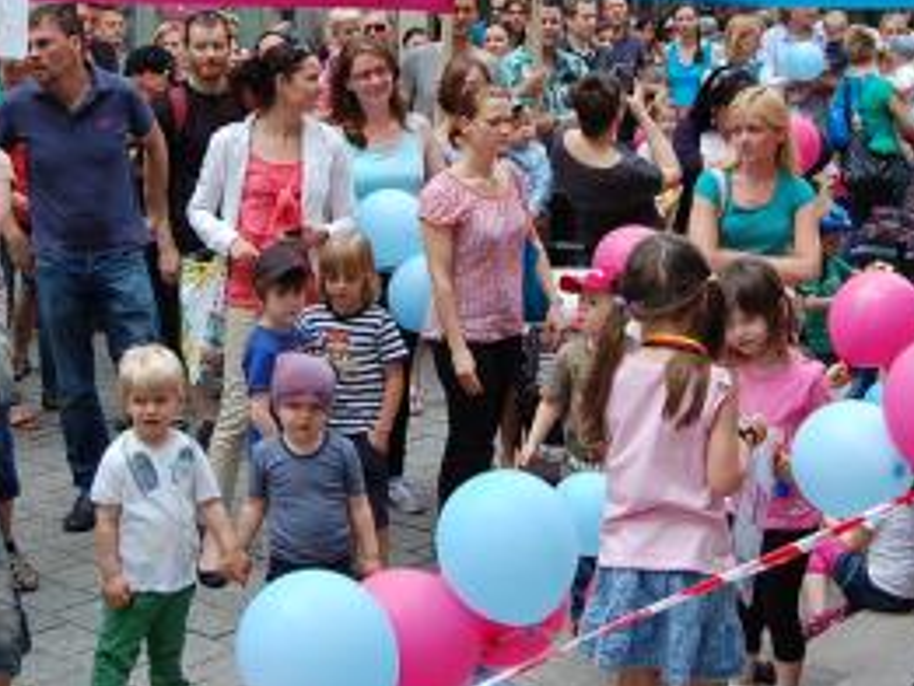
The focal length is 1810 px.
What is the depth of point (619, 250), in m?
6.36
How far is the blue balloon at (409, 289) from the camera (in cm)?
679.9
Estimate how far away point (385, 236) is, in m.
7.18
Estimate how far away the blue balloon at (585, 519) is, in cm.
459.0
